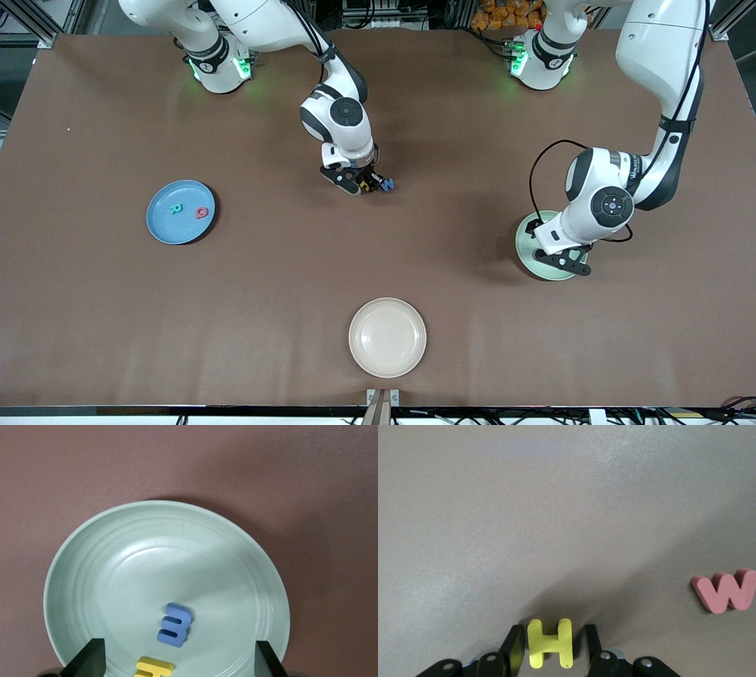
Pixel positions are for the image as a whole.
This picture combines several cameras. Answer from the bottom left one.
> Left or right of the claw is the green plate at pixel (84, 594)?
left
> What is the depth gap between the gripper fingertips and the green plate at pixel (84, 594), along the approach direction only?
6.1 cm
